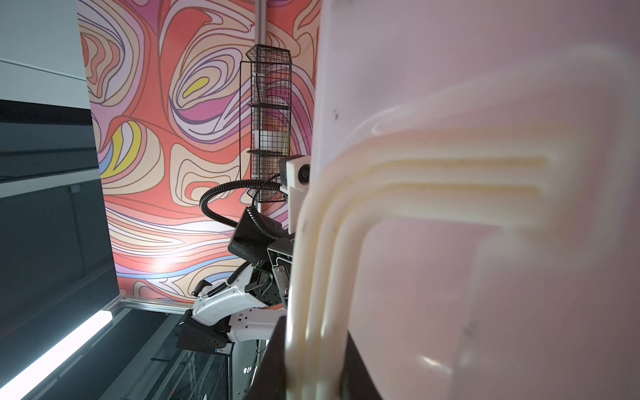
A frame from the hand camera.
Question: Which is further into the scene, the spot at pixel (136,295) or the spot at pixel (246,43)?
Answer: spot at pixel (136,295)

Question: Give me the depth of the spot at pixel (128,109). (in inches) Roughly is fine. Number only.
Answer: 29

Question: Tell me how far into the scene the spot at pixel (169,236) sits, measured from the camera. (in inches) Roughly is fine. Number only.
Answer: 32

Question: How far off is the spot at pixel (112,108) from whoever took this picture? (in inches) Roughly is fine. Number only.
Answer: 29

